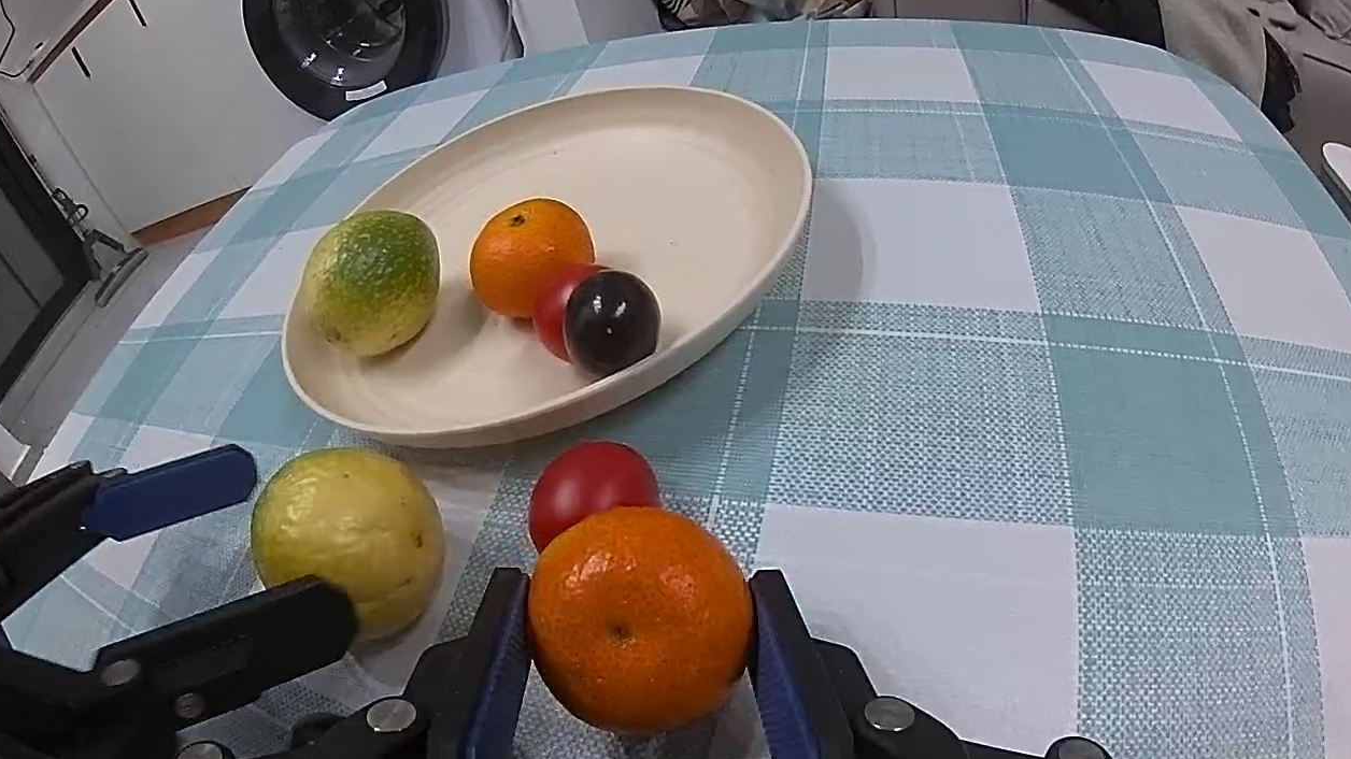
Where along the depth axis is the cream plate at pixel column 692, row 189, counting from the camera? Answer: It's 242 mm away.
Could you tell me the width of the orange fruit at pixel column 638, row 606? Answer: roughly 38 mm
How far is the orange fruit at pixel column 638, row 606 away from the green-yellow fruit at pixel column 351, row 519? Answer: Roughly 70 mm in a straight line.
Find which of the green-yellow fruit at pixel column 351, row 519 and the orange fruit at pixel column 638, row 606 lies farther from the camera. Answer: Looks like the green-yellow fruit.
